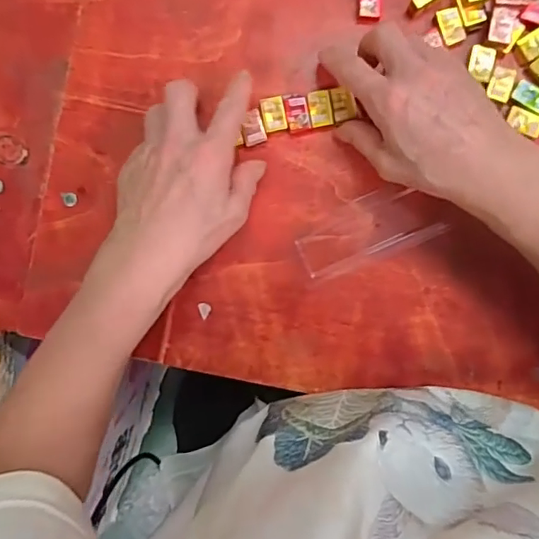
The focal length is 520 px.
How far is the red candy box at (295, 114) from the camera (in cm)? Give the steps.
Endpoints: (294, 95), (300, 132)
Real size ≈ 2.8 cm
Size in pixels = √((300 - 294)² + (132 - 95)²) = 37 px
Depth = focal length · real size / size in pixels = 520 · 2.8 / 37 = 39.4 cm
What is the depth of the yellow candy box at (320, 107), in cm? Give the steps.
Endpoints: (317, 90), (323, 128)
Real size ≈ 2.8 cm
Size in pixels = √((323 - 317)² + (128 - 90)²) = 38 px
Depth = focal length · real size / size in pixels = 520 · 2.8 / 38 = 38.3 cm
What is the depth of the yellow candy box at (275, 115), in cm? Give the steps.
Endpoints: (269, 97), (276, 132)
Real size ≈ 2.6 cm
Size in pixels = √((276 - 269)² + (132 - 97)²) = 36 px
Depth = focal length · real size / size in pixels = 520 · 2.6 / 36 = 37.6 cm
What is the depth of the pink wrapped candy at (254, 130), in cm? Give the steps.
Endpoints: (250, 109), (262, 144)
Real size ≈ 2.7 cm
Size in pixels = √((262 - 250)² + (144 - 109)²) = 37 px
Depth = focal length · real size / size in pixels = 520 · 2.7 / 37 = 37.9 cm
